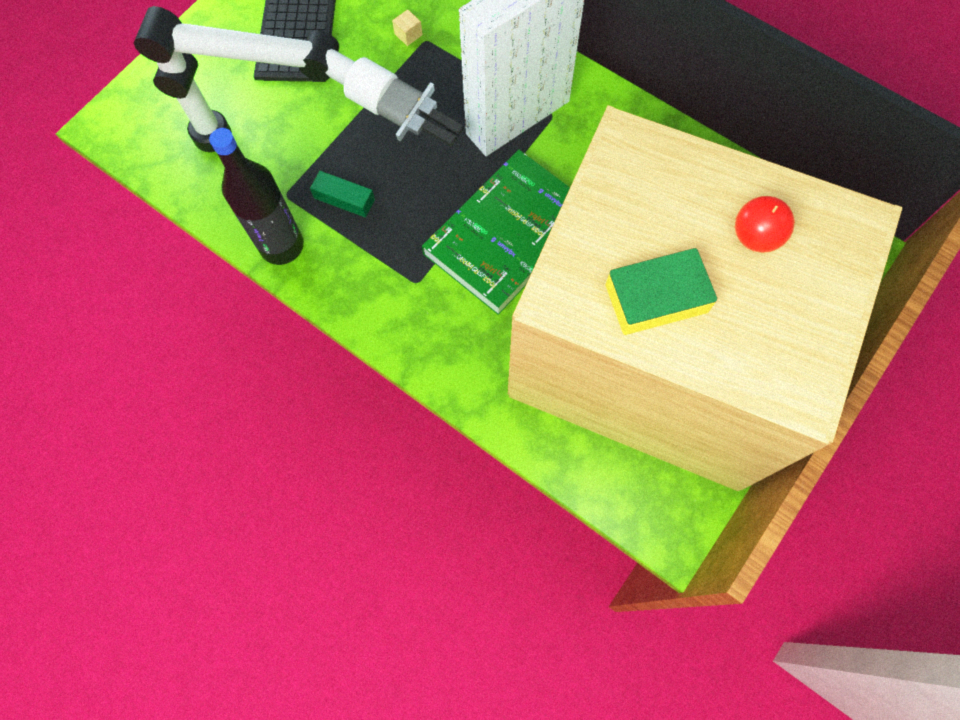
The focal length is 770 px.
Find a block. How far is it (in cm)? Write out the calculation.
Position in the image: (342, 194)
Edge pixels: (313, 182), (371, 204)
Apparent size = √((371 - 313)² + (204 - 182)²) = 62 px
Actual size ≈ 10.6 cm
Depth = focal length · actual size / apparent size = 770 · 10.6 / 62 = 131.6 cm
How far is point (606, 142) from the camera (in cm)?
96.5
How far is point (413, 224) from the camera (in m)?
1.30
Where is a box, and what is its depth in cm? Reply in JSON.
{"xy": [515, 64], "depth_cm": 116.6}
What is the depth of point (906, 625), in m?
1.76
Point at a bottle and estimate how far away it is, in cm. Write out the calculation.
Position in the image: (257, 202)
Edge pixels: (230, 207), (276, 184)
Apparent size = √((276 - 230)² + (207 - 184)²) = 51 px
Actual size ≈ 7.2 cm
Depth = focal length · actual size / apparent size = 770 · 7.2 / 51 = 108.7 cm
